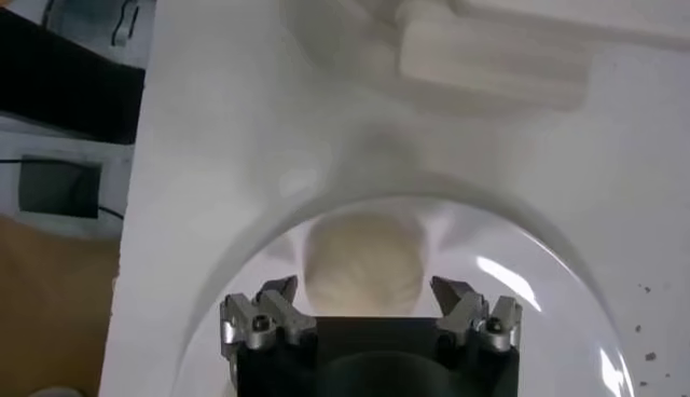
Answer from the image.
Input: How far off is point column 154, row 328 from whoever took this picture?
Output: Around 253 millimetres
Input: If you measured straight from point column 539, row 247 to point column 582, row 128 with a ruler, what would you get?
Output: Around 111 millimetres
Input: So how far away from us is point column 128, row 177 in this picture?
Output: Around 755 millimetres
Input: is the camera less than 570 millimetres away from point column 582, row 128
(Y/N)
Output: Y
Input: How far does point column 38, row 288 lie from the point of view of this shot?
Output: Around 956 millimetres
